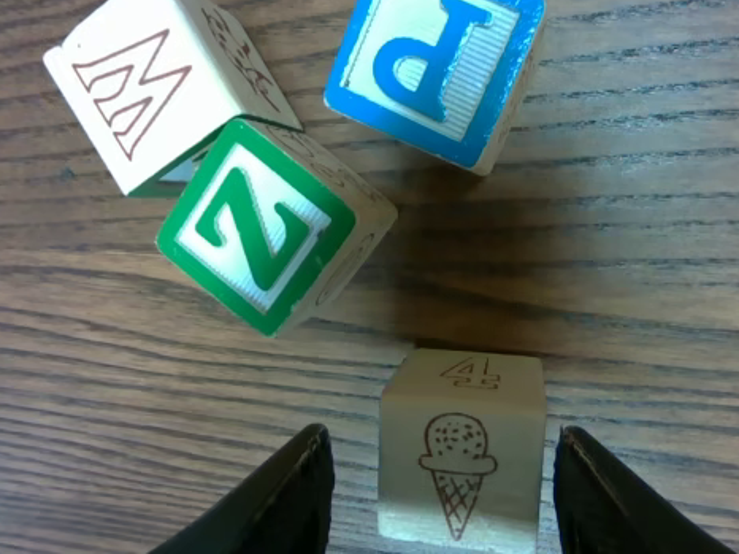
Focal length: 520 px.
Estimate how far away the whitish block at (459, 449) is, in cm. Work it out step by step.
True size: about 2.9 cm
Edge pixels: (381, 444), (541, 456)
Size in the image = sqrt((541 - 381)^2 + (456 - 444)^2) = 160 px
Depth = focal length * true size / size in the image = 520 * 2.9 / 160 = 9.4 cm
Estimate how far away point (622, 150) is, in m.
0.110
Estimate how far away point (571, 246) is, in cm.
11.4
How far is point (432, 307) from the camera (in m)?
0.121
